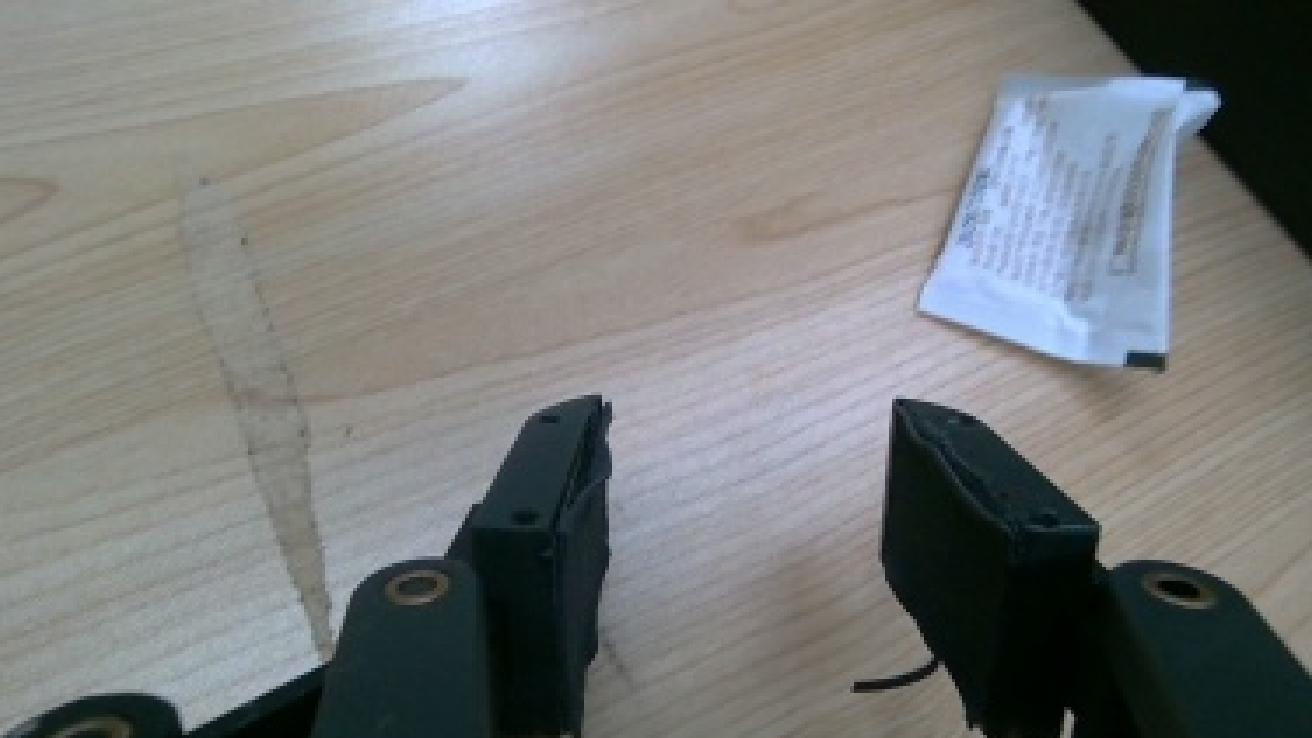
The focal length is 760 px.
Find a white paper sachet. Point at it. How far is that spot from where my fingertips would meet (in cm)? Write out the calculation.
Where the fingertips would meet: at (747, 470), depth ≈ 11.4 cm
White paper sachet: at (1051, 274), depth ≈ 14.7 cm
Forward = object depth - fingertip depth = 14.7 - 11.4 = 3.3 cm
Right of the fingertips ≈ 6.2 cm
Down from the fingertips ≈ -3.6 cm
Distance = √(forward² + right² + down²) = √(3.3² + 6.2² + (-3.6)²) = 7.9 cm
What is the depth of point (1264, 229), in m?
0.169
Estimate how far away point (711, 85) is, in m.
0.161
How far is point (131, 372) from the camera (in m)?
0.119
